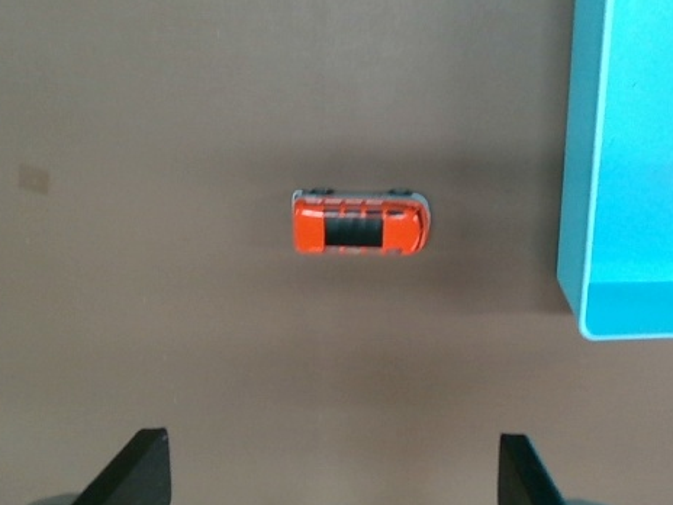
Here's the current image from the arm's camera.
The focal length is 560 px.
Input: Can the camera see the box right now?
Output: Yep
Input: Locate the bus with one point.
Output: <358, 224>
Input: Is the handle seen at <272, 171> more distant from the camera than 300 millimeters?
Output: Not visible
